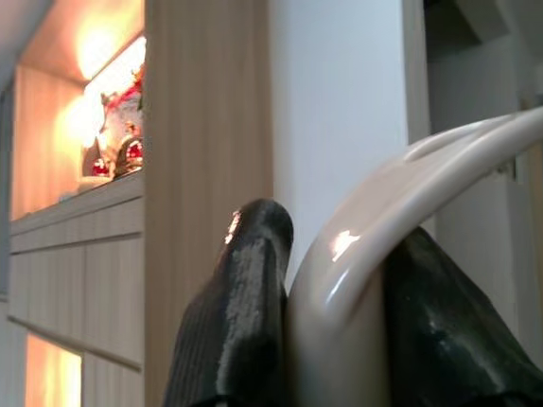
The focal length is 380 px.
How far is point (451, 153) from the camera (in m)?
0.063
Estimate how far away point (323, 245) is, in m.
0.067
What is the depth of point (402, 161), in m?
0.068
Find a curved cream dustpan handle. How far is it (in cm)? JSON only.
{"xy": [442, 165], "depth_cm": 6.2}
